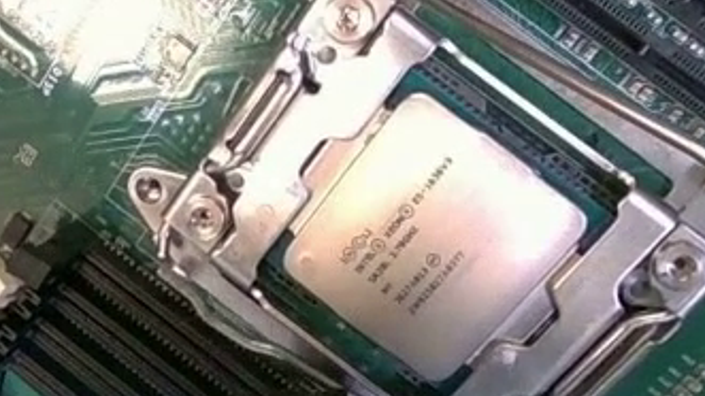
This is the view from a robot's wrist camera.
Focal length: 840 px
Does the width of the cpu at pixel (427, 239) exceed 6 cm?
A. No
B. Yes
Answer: A.
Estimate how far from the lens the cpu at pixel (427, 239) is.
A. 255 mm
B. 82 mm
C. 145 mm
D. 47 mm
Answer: C.
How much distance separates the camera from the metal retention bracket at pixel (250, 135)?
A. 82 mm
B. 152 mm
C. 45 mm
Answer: B.
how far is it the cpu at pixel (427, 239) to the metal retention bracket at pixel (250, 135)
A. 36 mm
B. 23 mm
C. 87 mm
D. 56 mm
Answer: A.
